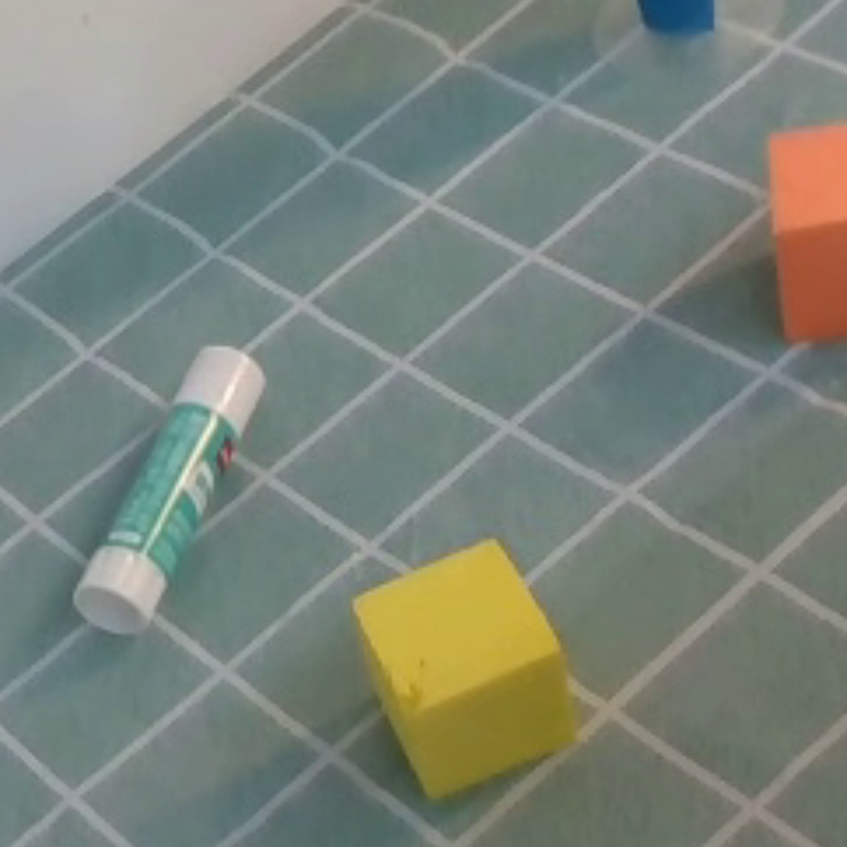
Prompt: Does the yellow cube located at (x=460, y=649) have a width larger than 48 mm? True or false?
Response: false

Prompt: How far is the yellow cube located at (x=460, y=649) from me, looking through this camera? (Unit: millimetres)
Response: 443 mm

